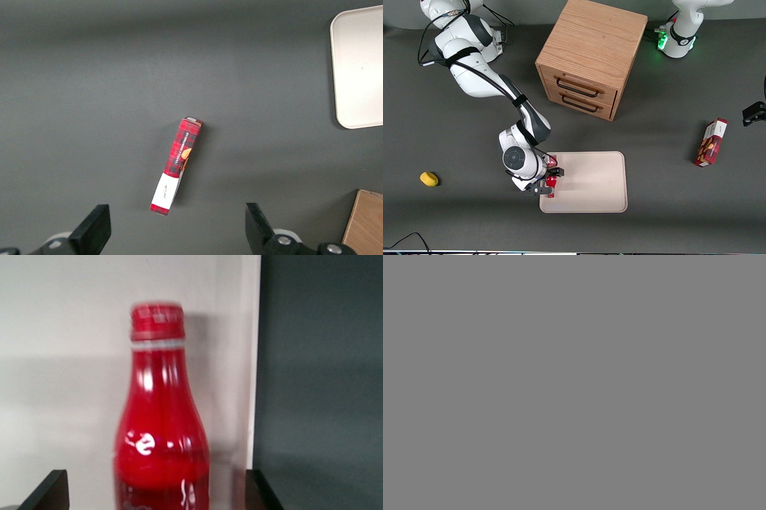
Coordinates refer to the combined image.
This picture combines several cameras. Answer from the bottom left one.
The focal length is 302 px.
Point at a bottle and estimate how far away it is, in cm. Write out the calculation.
Pixel: (162, 442)
Edges: (117, 431), (204, 431)
Span in the image = 204 - 117 = 87 px
True span ≈ 4.9 cm
Depth = focal length × true span / span in the image = 302 × 4.9 / 87 = 17.0 cm
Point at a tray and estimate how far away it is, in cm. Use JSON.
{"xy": [37, 301], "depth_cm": 21.2}
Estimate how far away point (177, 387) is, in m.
0.16
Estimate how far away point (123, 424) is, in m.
0.17
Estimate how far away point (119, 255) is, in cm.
19.9
